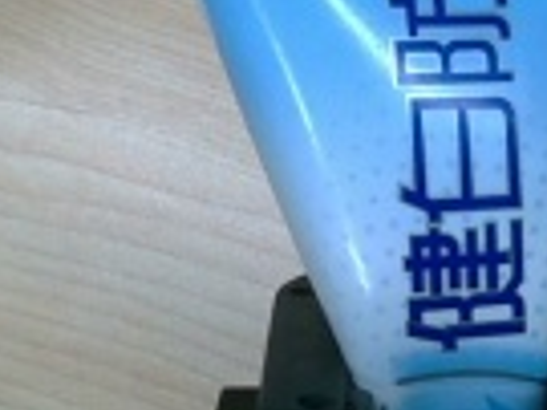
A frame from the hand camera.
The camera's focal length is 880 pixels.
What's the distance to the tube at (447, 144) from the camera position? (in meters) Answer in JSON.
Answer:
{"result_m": 0.08}
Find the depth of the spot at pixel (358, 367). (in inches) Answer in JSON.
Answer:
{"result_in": 3}
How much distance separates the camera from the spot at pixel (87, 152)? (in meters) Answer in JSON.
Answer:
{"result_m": 0.23}
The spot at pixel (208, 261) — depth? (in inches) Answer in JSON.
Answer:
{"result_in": 8}
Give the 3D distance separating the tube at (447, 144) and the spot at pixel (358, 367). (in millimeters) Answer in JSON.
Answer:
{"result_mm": 22}
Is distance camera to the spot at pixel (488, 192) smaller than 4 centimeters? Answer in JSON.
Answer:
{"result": false}
